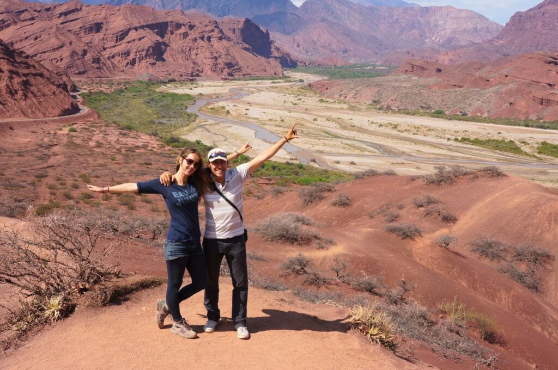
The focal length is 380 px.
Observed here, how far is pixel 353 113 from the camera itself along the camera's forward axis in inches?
2751

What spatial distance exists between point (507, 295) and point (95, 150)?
32.4 meters

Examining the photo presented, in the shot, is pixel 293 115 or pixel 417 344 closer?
pixel 417 344

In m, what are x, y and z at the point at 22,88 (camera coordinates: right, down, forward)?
(-31.93, -11.98, 47.47)

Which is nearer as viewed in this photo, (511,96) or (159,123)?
(159,123)

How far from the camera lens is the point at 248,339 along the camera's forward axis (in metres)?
4.38

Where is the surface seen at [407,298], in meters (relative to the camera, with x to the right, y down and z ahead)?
(3.14, 2.79, 9.31)

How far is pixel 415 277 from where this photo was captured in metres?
10.4

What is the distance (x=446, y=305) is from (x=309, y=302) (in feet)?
15.6

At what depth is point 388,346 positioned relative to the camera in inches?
192

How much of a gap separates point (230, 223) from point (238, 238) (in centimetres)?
22

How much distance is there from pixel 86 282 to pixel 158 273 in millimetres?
1741

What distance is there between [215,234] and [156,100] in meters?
74.9

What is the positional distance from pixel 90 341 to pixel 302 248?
837 cm

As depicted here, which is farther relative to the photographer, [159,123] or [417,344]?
[159,123]

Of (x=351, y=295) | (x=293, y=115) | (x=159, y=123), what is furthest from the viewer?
(x=293, y=115)

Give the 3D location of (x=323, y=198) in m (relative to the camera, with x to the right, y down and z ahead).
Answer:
(2.31, 0.72, 19.84)

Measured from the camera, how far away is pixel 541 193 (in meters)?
17.5

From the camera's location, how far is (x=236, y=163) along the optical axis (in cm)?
3428

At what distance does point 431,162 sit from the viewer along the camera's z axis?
39469 millimetres

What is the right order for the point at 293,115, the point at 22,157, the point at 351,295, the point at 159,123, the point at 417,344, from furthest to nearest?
the point at 293,115 → the point at 159,123 → the point at 22,157 → the point at 351,295 → the point at 417,344

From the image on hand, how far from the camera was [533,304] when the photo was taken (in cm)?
1095

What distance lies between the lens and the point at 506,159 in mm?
42250
